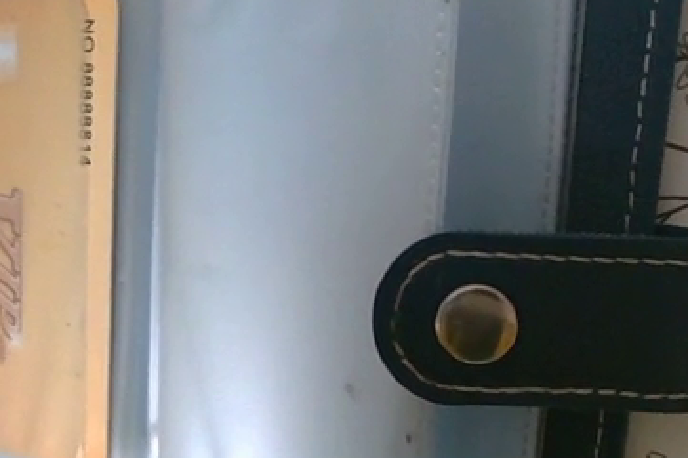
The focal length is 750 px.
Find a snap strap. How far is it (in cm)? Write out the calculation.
Location: (561, 321)
Edges: (549, 235), (549, 407)
Apparent size = 407 - 235 = 172 px
Real size ≈ 2.0 cm
Depth = focal length × real size / apparent size = 750 × 2.0 / 172 = 8.7 cm
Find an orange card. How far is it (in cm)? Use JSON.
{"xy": [8, 235], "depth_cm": 13.7}
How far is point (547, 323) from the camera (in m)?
0.084
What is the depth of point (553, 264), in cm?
8.3
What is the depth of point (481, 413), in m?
0.105
